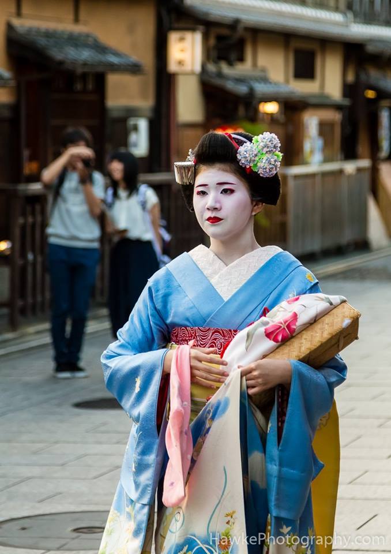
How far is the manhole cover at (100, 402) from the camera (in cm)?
915.6
